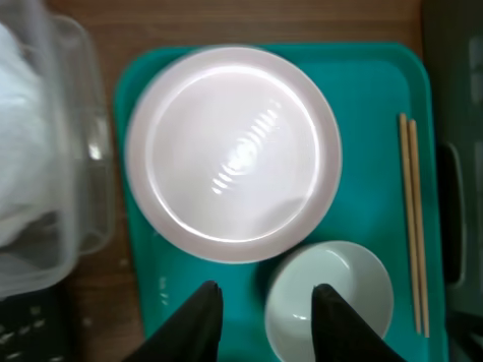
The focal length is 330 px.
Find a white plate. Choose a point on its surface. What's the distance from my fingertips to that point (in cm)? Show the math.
Where the fingertips would meet: at (264, 297), depth ≈ 9.5 cm
White plate: at (234, 155), depth ≈ 29.8 cm
Forward = object depth - fingertip depth = 29.8 - 9.5 = 20.3 cm
Right of the fingertips ≈ -3.0 cm
Down from the fingertips ≈ -5.6 cm
Distance = √(forward² + right² + down²) = √(20.3² + (-3.0)² + (-5.6)²) = 21.3 cm
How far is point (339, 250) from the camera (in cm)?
31.1
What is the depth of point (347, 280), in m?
0.324
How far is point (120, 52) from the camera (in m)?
0.275
